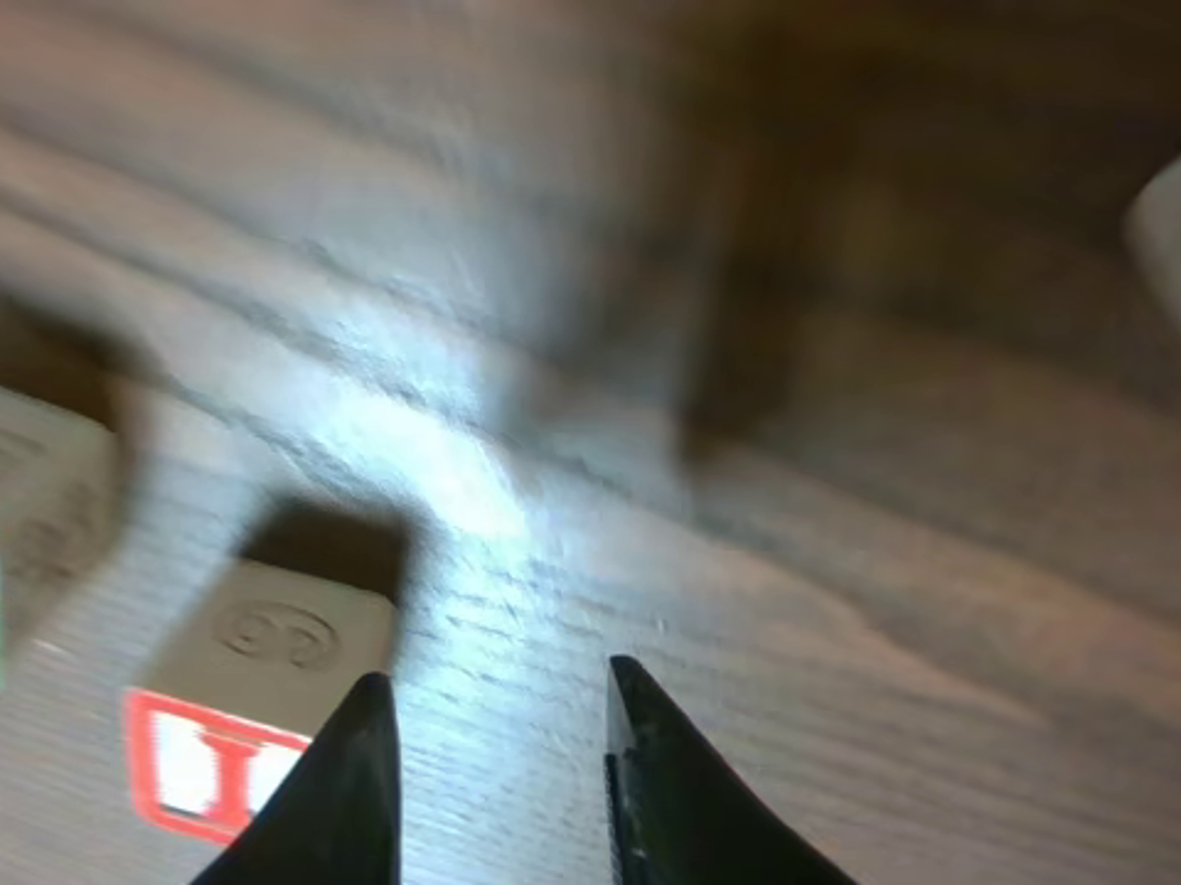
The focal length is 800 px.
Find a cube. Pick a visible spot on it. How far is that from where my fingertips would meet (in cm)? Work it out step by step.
Where the fingertips would meet: pixel (475, 731), depth ≈ 9.5 cm
Cube: pixel (257, 667), depth ≈ 11.7 cm
Forward = object depth - fingertip depth = 11.7 - 9.5 = 2.2 cm
Right of the fingertips ≈ -3.2 cm
Down from the fingertips ≈ -0.1 cm
Total distance = √(forward² + right² + down²) = √(2.2² + (-3.2)² + (-0.1)²) = 3.9 cm
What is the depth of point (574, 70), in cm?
9.3
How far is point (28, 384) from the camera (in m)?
0.129
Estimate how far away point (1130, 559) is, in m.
0.107
